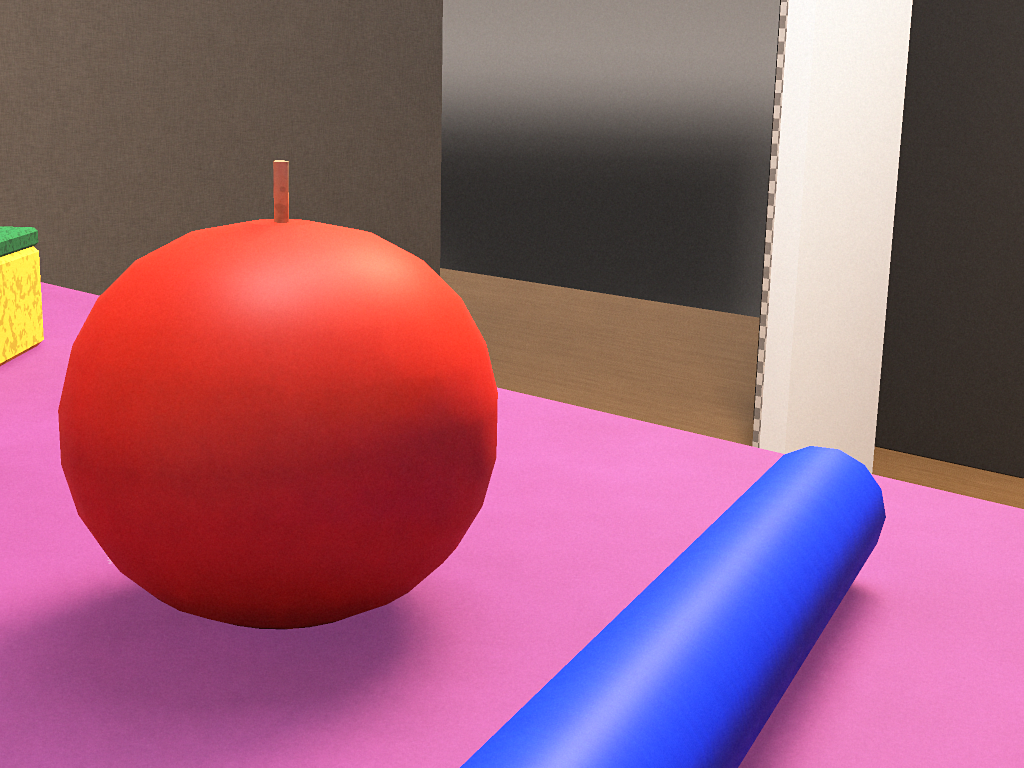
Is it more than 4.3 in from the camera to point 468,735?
Yep.
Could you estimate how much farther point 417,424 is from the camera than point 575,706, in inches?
The range offset of point 417,424 beyond point 575,706 is 2.2 in.
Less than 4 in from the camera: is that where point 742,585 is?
Nope.
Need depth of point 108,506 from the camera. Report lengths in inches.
From the viewpoint of this photo, point 108,506 is 8.1 in away.
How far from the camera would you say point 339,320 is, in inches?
The camera sees point 339,320 at a depth of 7.9 in.
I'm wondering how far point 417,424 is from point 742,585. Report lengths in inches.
The actual distance between point 742,585 and point 417,424 is close to 2.2 in.
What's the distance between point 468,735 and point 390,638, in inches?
Straight-line distance, point 468,735 to point 390,638: 1.4 in.
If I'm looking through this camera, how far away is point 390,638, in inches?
Point 390,638 has a depth from the camera of 8.9 in.
